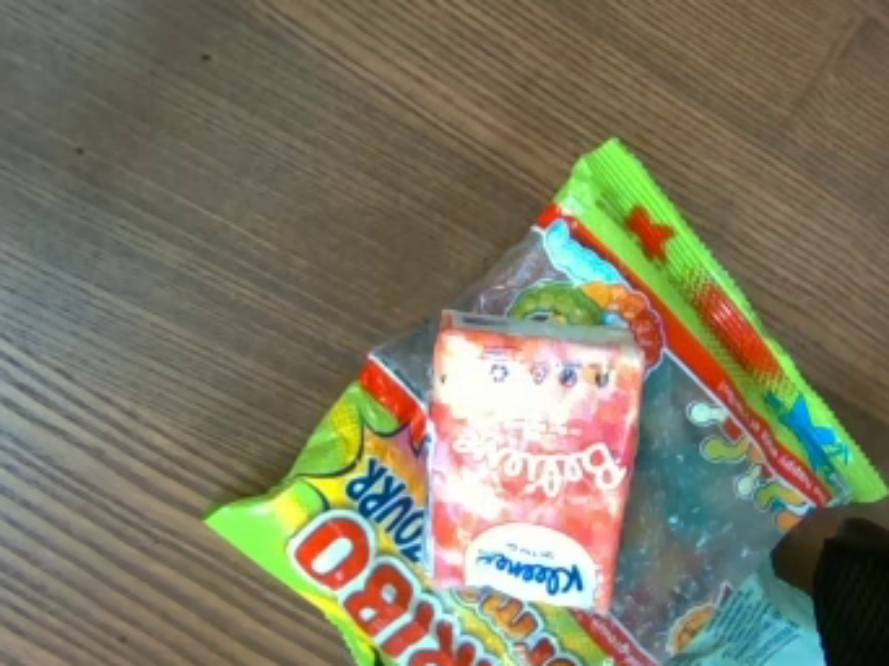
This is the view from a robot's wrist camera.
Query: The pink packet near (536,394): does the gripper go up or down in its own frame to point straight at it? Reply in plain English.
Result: Go down.
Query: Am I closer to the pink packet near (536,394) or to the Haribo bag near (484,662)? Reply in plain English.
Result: It's the pink packet.
